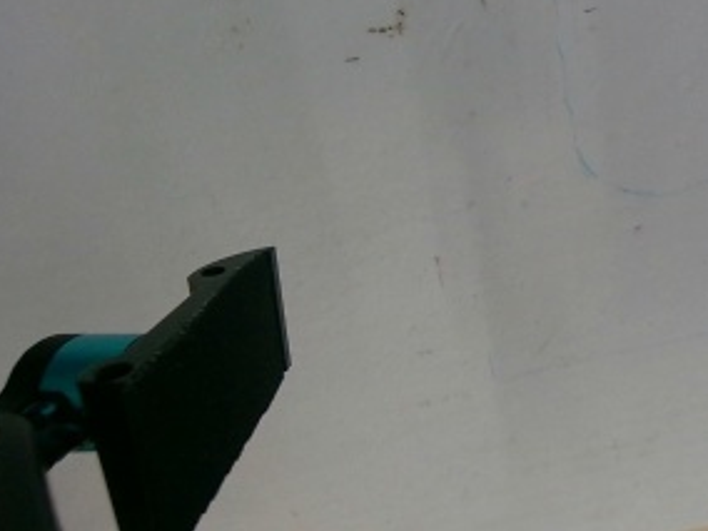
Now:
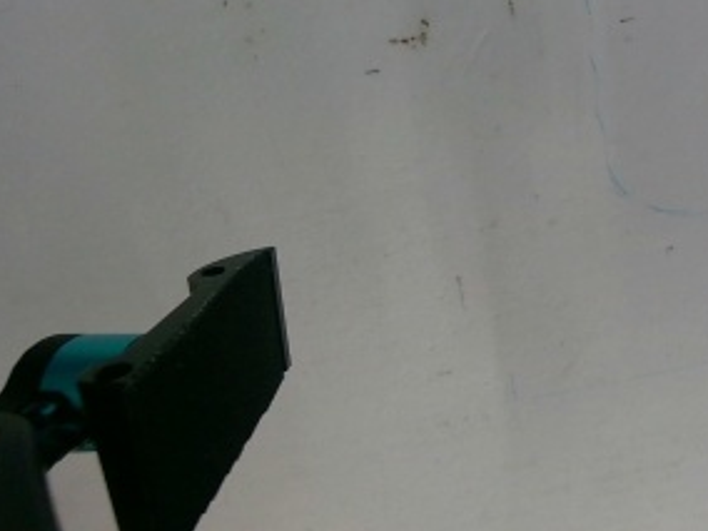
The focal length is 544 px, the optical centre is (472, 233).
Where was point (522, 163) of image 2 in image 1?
[495, 146]
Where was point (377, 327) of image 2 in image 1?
[359, 308]
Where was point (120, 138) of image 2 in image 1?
[111, 124]
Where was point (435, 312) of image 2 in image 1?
[415, 292]
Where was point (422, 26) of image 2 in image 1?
[399, 16]
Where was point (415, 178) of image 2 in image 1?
[394, 161]
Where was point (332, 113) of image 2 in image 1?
[314, 99]
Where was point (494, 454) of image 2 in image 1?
[475, 434]
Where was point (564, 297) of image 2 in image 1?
[539, 277]
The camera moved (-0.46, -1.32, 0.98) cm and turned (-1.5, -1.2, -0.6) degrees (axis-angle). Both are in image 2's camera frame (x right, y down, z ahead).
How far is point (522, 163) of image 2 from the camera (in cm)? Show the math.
In image 1: (495, 146)
Lens distortion: small
Without the rotation = (495, 146) rotated by (1.5, 1.2, 0.6) degrees = (508, 132)
Shift in y = 132 - 163 = -31 px
Pixels from centre = 132 - 233 = -101 px
Depth = (focal length * move down - pixels from centre * move ahead) / shift = (544 * (-1.32) - (-101) * 0.98) / (-31) = (-718.08 - (-98.98)) / (-31) = -619.1 / (-31) = 20.0 cm
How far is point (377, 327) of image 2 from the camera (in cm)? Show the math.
In image 1: (359, 308)
Lens distortion: small
Without the rotation = (359, 308) rotated by (1.5, 1.2, 0.6) degrees = (370, 292)
Shift in y = 292 - 327 = -35 px
Pixels from centre = 292 - 233 = 59 px
Depth = (focal length * move down - pixels from centre * move ahead) / shift = (544 * (-1.32) - 59 * 0.98) / (-35) = (-718.08 - 57.82) / (-35) = -775.9 / (-35) = 22.2 cm
